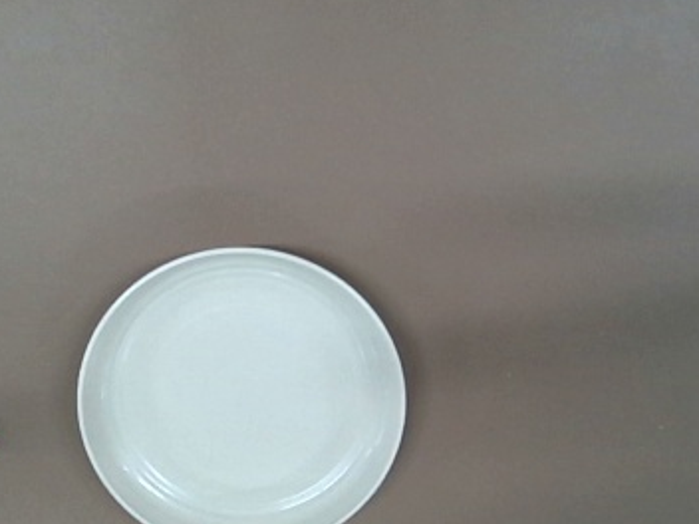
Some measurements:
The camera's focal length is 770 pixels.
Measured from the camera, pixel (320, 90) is 45.4 cm away.
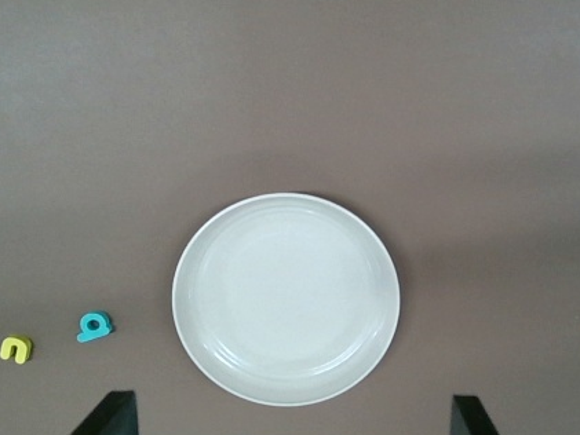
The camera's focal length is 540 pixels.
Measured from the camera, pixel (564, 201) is 45.7 cm away.
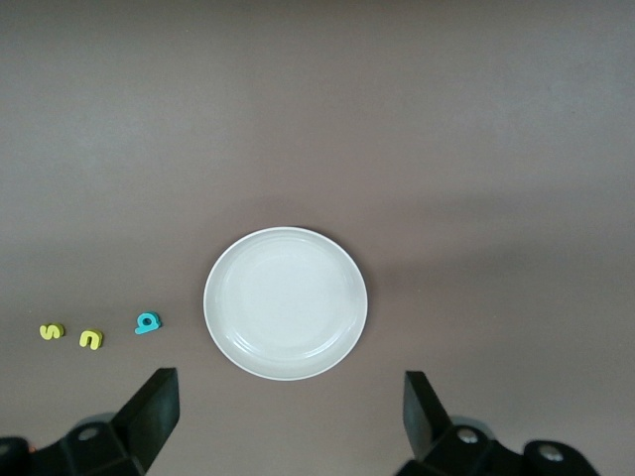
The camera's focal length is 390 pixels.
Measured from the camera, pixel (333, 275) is 48.0 cm away.
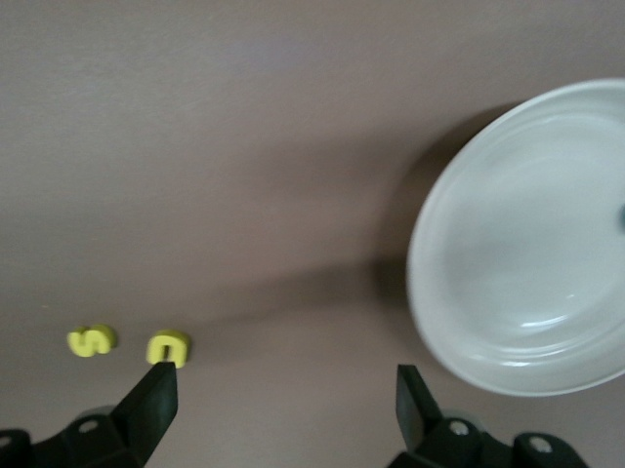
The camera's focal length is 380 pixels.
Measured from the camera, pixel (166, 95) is 21.0 cm away.
